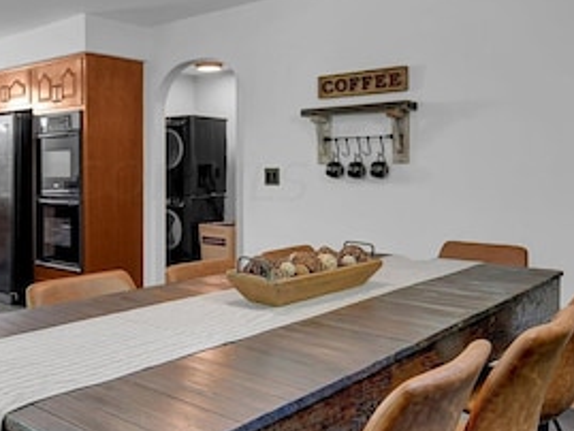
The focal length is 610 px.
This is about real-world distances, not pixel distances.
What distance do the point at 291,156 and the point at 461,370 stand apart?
3.22 metres

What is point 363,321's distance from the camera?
1662mm

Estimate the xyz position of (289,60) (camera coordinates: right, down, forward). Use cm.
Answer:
(-1, -107, 424)

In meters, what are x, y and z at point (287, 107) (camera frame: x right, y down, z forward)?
(-0.03, -0.75, 4.27)

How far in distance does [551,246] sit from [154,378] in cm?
281

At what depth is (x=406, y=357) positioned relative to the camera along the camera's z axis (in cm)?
147

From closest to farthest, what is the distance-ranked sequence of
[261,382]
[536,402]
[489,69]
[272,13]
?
[261,382], [536,402], [489,69], [272,13]

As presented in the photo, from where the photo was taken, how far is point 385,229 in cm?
392

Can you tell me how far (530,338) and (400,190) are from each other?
250 centimetres

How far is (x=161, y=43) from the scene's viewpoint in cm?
495

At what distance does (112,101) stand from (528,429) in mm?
3977

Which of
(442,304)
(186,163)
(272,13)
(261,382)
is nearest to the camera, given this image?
(261,382)

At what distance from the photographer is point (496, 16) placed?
11.6ft

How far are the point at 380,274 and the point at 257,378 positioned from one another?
4.20ft

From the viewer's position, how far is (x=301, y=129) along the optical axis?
421cm

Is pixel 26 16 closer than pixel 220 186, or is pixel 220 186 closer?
pixel 26 16

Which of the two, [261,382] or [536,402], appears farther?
[536,402]

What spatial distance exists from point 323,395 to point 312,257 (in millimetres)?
904

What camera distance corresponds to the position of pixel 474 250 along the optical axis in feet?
10.2

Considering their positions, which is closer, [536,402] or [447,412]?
[447,412]

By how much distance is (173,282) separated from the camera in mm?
2120

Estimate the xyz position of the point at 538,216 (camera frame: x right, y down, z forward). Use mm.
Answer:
(1258, -8, 3488)

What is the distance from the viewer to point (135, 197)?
5028mm
